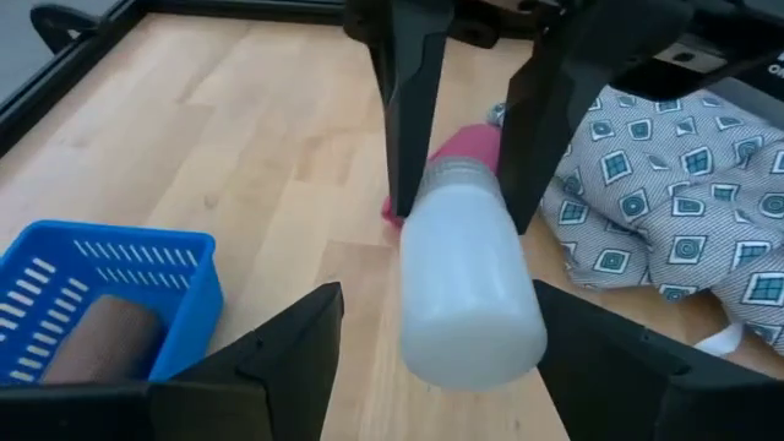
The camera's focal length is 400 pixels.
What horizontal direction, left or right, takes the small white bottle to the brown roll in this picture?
left
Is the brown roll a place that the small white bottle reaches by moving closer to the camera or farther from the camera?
farther
